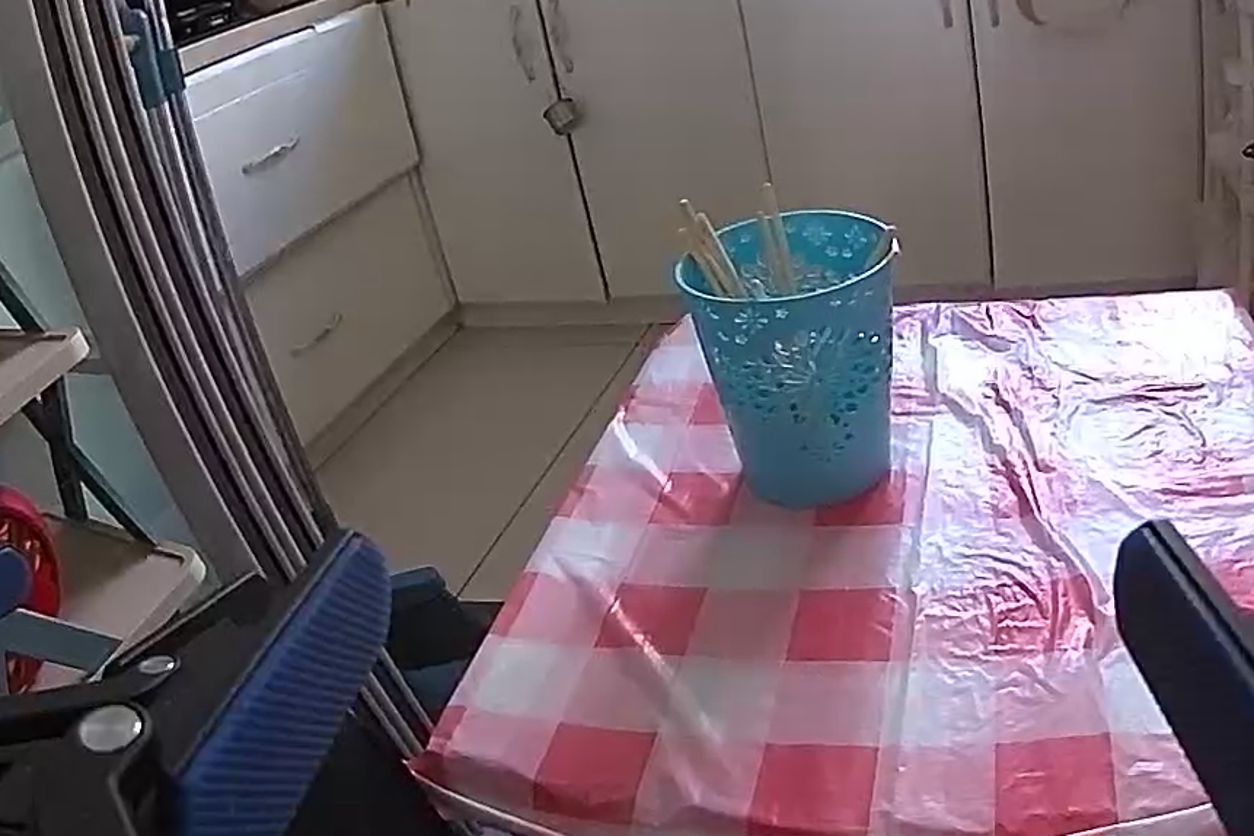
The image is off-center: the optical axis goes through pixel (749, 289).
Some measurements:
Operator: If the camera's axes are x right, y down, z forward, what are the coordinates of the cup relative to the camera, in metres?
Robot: [0.024, 0.038, 0.502]
